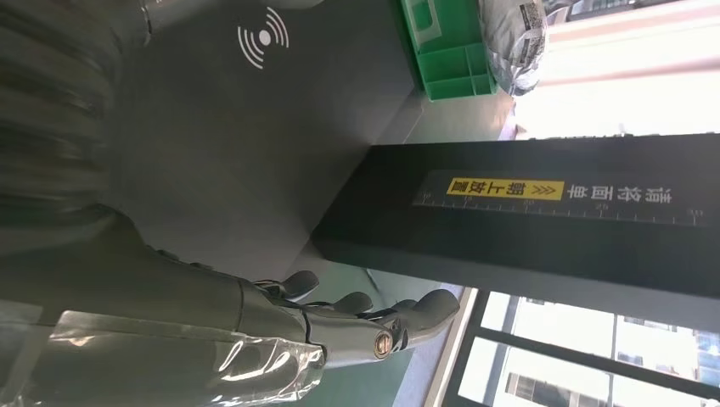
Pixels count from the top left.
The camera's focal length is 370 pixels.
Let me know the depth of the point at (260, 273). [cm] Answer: Approximately 28.2cm.
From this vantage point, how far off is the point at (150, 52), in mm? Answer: Approximately 205mm.
